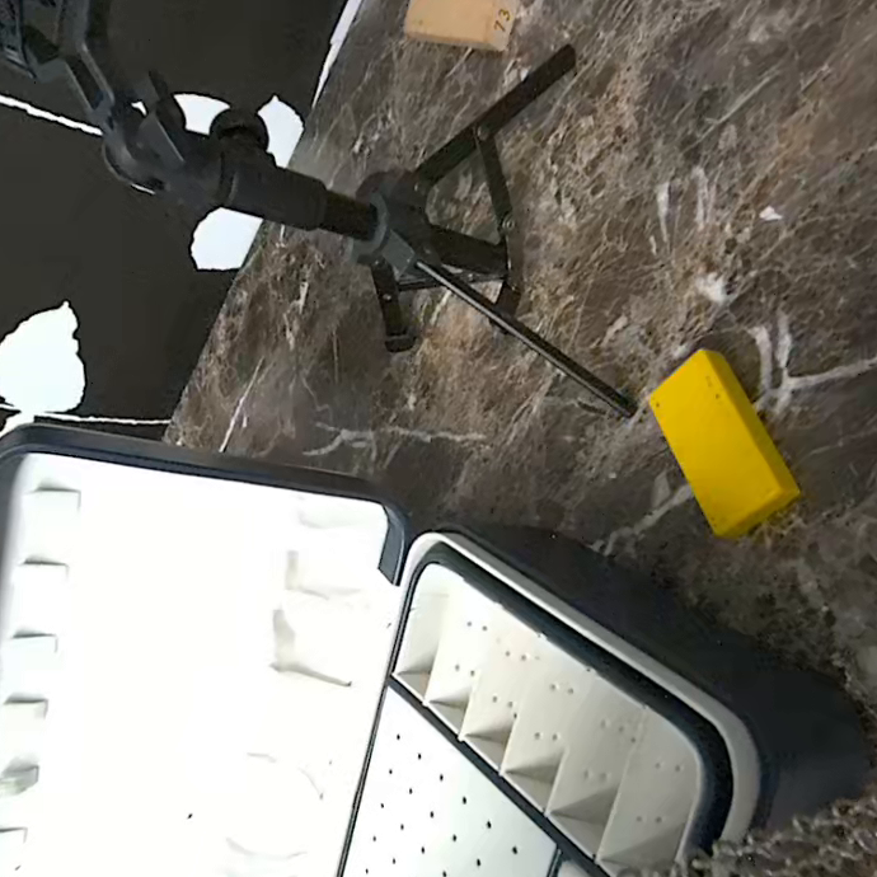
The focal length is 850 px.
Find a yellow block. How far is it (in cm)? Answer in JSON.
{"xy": [716, 434], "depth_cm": 30.7}
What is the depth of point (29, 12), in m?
0.26
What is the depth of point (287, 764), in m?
0.37
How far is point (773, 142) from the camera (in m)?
0.31
